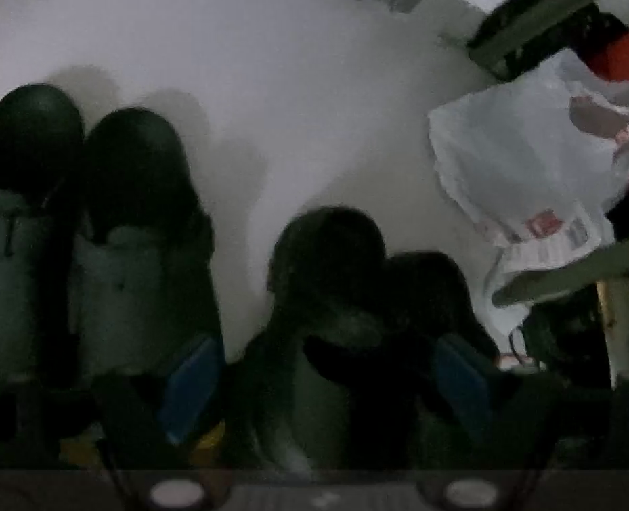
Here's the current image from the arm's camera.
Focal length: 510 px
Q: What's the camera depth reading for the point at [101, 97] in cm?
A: 42.0
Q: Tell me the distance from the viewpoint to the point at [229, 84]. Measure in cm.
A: 48.2
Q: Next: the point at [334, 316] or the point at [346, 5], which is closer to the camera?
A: point at [334, 316]
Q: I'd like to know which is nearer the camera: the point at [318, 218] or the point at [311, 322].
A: point at [311, 322]
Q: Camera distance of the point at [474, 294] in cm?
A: 54.0
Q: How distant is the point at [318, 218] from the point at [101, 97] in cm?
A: 23.2
